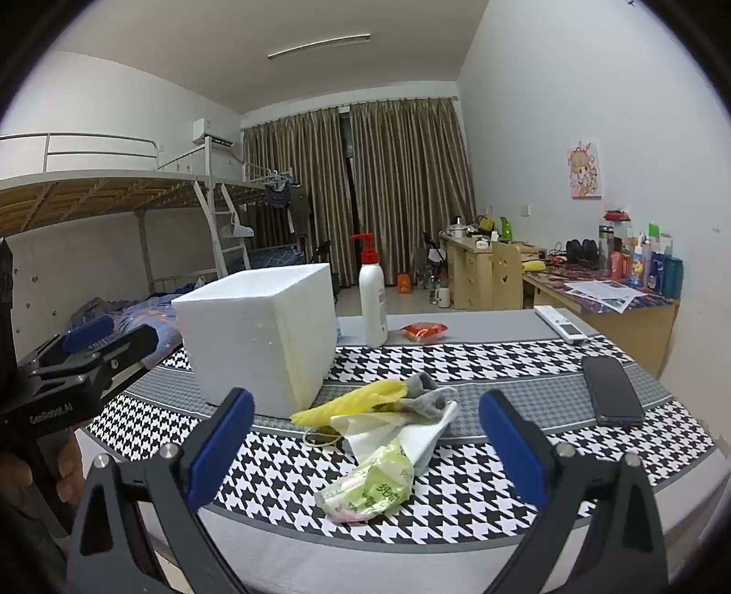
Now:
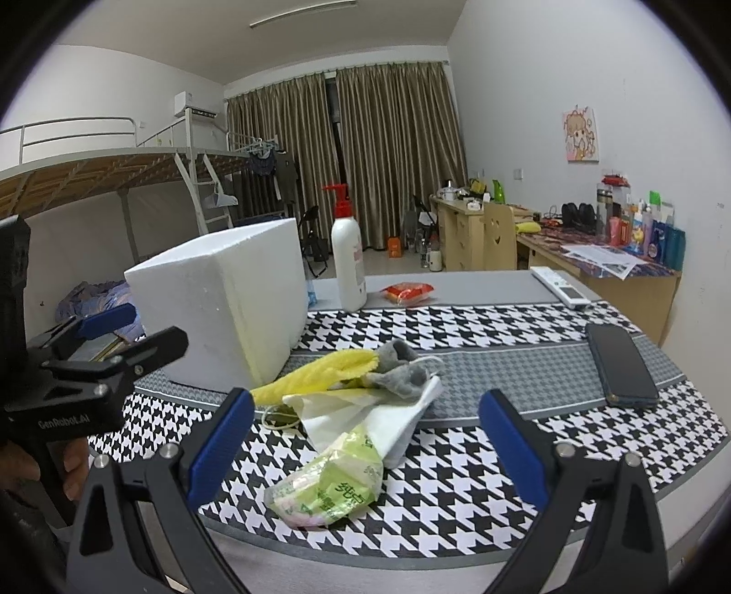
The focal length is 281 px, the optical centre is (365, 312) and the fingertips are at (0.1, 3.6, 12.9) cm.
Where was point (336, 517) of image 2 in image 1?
[376, 512]
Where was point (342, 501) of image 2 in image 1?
[382, 499]
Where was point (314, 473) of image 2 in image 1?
[359, 477]
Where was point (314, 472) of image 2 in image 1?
[359, 476]
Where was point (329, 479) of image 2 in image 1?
[372, 481]
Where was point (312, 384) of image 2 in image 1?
[358, 406]
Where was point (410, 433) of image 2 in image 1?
[432, 448]
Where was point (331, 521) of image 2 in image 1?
[371, 516]
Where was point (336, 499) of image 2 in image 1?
[377, 498]
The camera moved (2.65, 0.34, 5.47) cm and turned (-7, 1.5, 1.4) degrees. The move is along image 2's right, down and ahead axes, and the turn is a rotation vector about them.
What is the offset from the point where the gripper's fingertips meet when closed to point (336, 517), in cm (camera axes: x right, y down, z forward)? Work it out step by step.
Match in image 1: (376, 512)
Lens distortion: noticeable, but triangulation still works here
With the camera's turn undone = (376, 512) rotated by (7, -1.5, -1.4) degrees = (372, 464)
Shift in y = 464 - 517 = -53 px
Pixels from centre = 464 - 312 = 152 px
Depth = (focal length · move down - pixels from centre · move ahead) / shift = (281 · 0.34 - 152 · 5.47) / (-53) = (95.54 - 831.44) / (-53) = -735.9 / (-53) = 13.9 cm
Right of the camera ≈ -1.8 cm
Down from the camera ≈ 12.7 cm
From the fingertips = (right, down, depth) - fingertips = (-1.8, 12.7, 13.9) - (0.1, 3.6, 12.9) = (-1.9, 9.1, 1.0) cm
Would closing now pinch that exact spot? no
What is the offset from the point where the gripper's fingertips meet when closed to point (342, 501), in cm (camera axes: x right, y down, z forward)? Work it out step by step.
Match in image 1: (382, 499)
Lens distortion: too large to triangulate
Depth by eye ≈ 15.2 cm
Right of the camera ≈ -1.5 cm
Down from the camera ≈ 12.2 cm
From the fingertips = (right, down, depth) - fingertips = (-1.5, 12.2, 15.2) - (0.1, 3.6, 12.9) = (-1.6, 8.6, 2.3) cm
Would closing now pinch that exact spot? no
